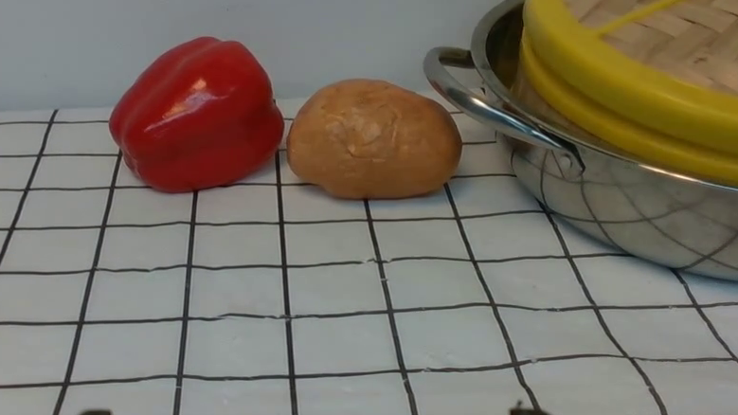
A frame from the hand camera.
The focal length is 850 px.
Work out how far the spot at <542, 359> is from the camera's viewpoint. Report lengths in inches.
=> 14.6 in
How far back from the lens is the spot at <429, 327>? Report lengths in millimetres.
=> 385 mm
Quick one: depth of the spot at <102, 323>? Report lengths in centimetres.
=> 37.7 cm
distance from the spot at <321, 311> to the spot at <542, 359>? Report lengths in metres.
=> 0.099 m
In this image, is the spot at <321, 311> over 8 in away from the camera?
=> yes
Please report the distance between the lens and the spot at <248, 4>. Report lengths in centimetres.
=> 53.9 cm
